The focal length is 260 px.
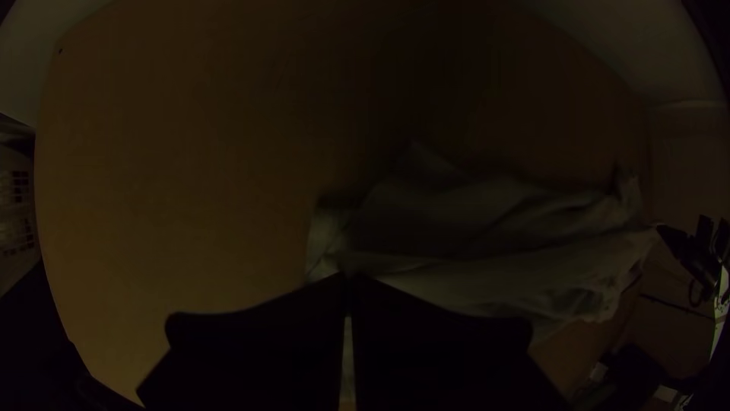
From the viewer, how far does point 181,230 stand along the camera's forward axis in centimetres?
15.5

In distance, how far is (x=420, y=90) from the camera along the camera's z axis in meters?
0.176

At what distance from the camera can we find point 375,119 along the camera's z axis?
0.172 metres

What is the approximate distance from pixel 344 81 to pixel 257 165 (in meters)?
0.081

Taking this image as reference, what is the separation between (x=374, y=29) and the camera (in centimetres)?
16.6

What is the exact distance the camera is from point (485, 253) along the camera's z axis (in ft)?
0.572

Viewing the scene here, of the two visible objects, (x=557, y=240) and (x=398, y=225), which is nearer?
(x=398, y=225)

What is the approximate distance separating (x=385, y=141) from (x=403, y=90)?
0.042 metres

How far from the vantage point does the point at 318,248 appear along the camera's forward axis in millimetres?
167

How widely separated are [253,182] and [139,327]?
0.539 feet

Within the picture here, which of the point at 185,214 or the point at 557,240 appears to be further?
the point at 557,240

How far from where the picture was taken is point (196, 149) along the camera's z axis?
0.152m

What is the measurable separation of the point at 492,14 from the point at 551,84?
102mm

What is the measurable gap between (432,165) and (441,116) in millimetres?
43

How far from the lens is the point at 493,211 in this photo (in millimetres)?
170

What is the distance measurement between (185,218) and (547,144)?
326 millimetres

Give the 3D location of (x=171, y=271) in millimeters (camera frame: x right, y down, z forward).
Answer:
(-128, 45, 155)

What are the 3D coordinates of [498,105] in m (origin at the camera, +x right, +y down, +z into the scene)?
(0.131, -0.090, 0.190)

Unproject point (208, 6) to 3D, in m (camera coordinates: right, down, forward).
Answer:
(-0.111, -0.161, 0.140)

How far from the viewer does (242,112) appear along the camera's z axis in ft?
0.511
